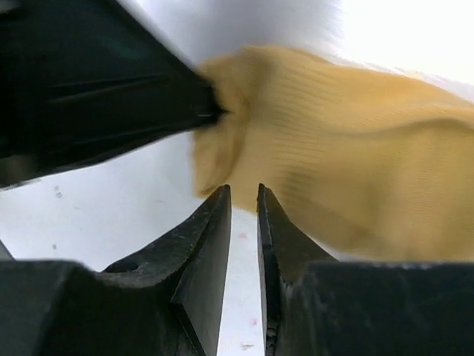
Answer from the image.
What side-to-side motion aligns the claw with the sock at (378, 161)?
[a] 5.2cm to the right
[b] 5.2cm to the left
[a]
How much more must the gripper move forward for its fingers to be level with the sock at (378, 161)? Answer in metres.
0.012m
